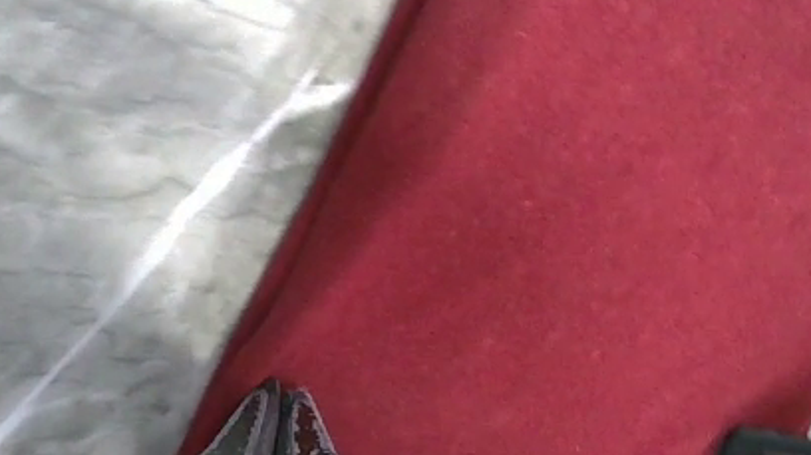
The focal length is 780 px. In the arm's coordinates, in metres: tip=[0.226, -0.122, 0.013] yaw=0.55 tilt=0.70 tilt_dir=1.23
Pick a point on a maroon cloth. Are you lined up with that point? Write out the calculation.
Maroon cloth: pixel (631, 197)
Going straight down, the gripper lands at: (269, 393)
Error right in the picture ~ 0.094 m
Error up in the picture ~ 0.026 m
Picture right, in the arm's axes = (cos(yaw), sin(yaw)) = (cos(0.55), sin(0.55)) = (0.853, 0.523)
Picture up, in the arm's axes = (-sin(yaw), cos(yaw)) = (-0.523, 0.853)
Move = error right * picture right + error up * picture up = 0.094 * (0.853, 0.523) + 0.026 * (-0.523, 0.853) = (0.067, 0.071) m
New position = tip + move = (0.226, -0.122) + (0.067, 0.071) = (0.293, -0.051) m
Length of the move = sqrt(0.067**2 + 0.071**2) = 0.098 m
Lined up (within 0.02 m)? 0.098 >= 0.02, so no
